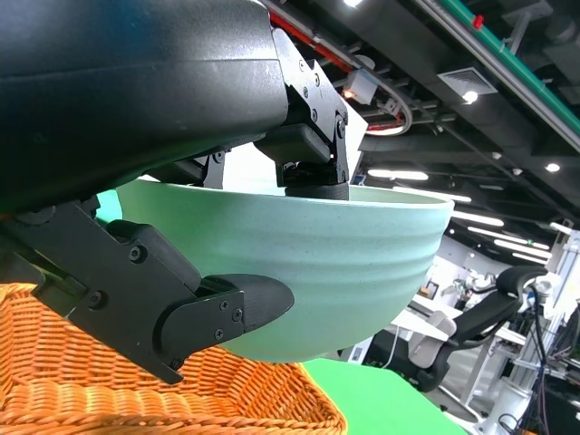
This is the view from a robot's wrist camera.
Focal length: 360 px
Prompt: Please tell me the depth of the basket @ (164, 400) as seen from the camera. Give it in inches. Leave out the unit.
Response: 14.3

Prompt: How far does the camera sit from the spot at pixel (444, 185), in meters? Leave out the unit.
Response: 6.243

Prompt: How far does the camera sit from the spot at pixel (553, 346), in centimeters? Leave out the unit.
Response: 222.0

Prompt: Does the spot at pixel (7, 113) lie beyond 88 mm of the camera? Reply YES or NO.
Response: NO.

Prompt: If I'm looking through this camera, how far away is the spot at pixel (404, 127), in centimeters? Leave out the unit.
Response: 561.6

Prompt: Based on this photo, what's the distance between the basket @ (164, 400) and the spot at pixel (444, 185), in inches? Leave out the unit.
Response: 257.6

